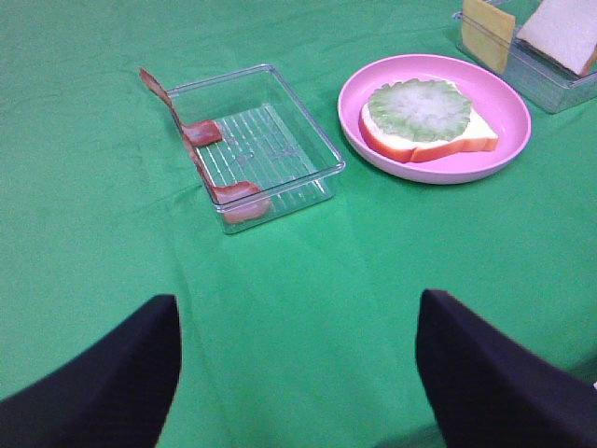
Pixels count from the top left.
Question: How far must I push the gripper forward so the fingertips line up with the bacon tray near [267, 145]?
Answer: 16.3 inches

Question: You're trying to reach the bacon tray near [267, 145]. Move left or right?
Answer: left

